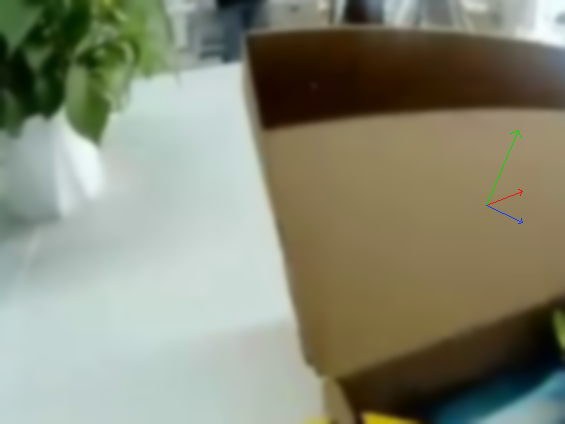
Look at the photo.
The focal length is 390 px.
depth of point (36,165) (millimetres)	368
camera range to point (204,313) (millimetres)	285
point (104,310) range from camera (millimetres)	293
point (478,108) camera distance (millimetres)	221
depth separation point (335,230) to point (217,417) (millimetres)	35
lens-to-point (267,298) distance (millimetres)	293
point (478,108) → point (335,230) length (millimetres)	132
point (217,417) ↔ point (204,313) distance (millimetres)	87
